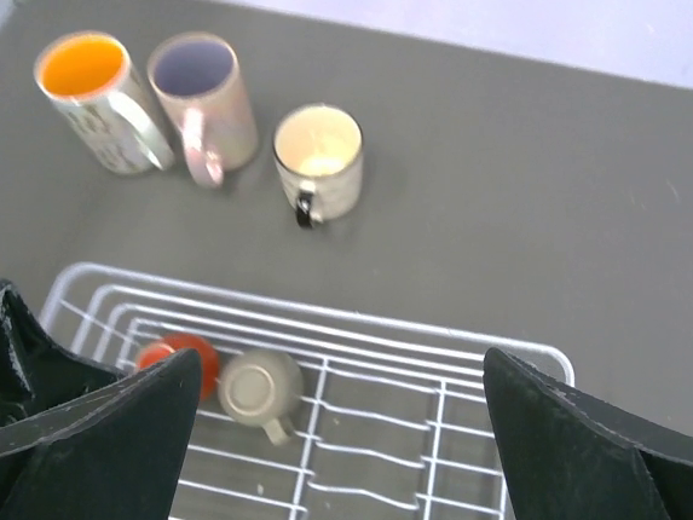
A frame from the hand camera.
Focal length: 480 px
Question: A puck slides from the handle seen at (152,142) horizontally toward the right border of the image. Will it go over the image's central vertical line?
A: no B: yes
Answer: B

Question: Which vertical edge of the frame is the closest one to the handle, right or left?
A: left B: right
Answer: A

